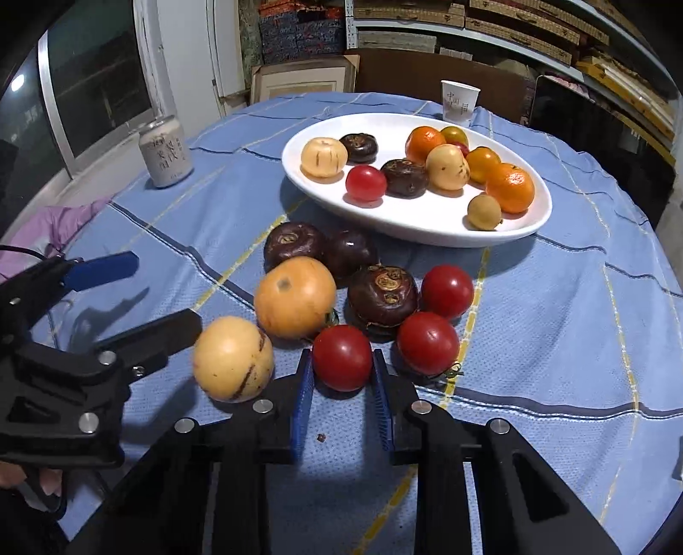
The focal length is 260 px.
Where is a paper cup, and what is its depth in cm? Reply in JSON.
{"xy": [459, 95], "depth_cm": 32.8}
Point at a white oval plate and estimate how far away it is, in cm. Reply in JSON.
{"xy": [432, 218], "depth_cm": 18.8}
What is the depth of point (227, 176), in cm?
25.9
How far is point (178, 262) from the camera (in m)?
0.179
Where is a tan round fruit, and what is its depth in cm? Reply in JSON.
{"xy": [233, 363], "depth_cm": 9.7}
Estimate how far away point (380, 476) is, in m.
0.095
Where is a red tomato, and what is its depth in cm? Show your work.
Pixel: (342, 353)
Edge pixels: (342, 324), (342, 391)
Size in the image = 391 - 324 = 67 px
Physical size ≈ 3.0 cm
Depth = focal length × physical size / size in the image = 260 × 3.0 / 67 = 11.6 cm
